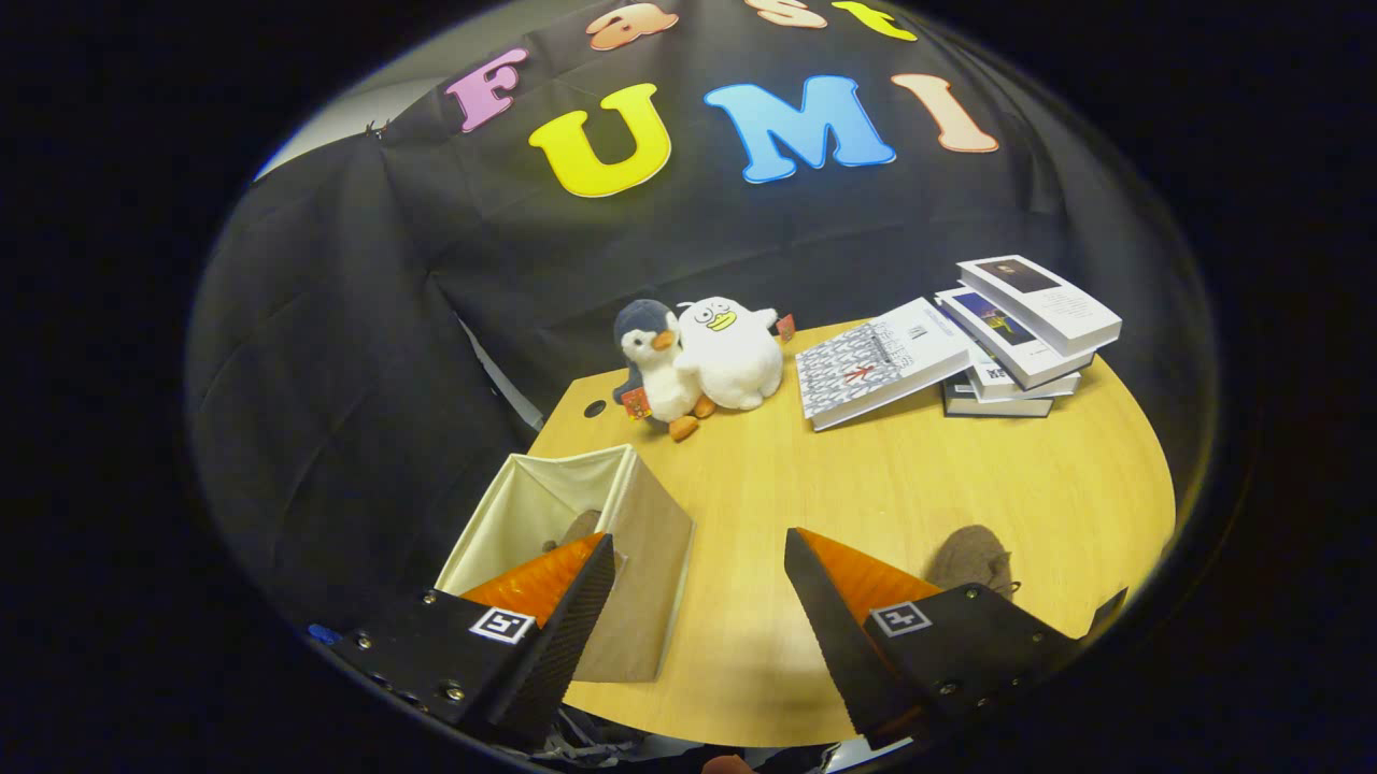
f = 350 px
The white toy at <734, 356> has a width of fifteen centimetres.
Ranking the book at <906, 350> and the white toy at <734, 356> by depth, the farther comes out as the white toy.
